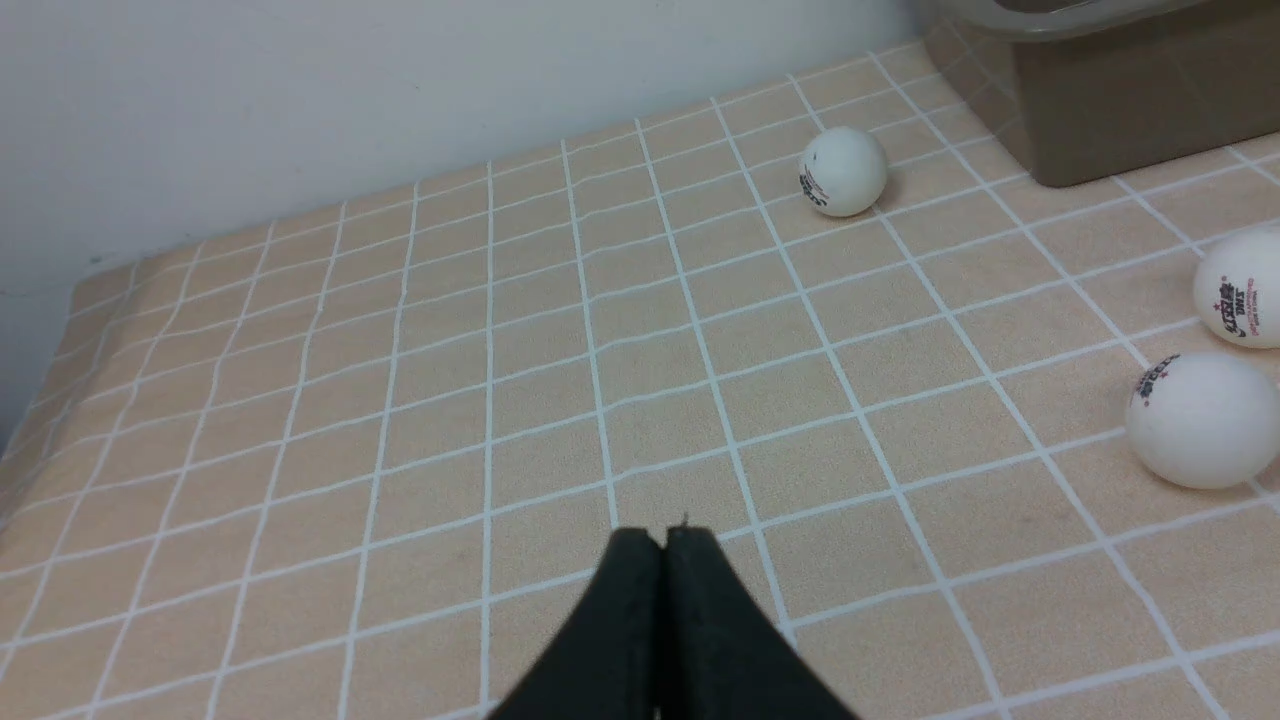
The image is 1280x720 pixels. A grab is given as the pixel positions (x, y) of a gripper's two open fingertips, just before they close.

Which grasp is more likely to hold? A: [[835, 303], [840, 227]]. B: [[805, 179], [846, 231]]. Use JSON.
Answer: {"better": "B", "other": "misses"}

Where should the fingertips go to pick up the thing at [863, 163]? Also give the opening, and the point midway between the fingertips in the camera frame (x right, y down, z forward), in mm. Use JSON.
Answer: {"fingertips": [[795, 228], [896, 165]], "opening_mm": 62, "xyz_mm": [93, -80, 417]}

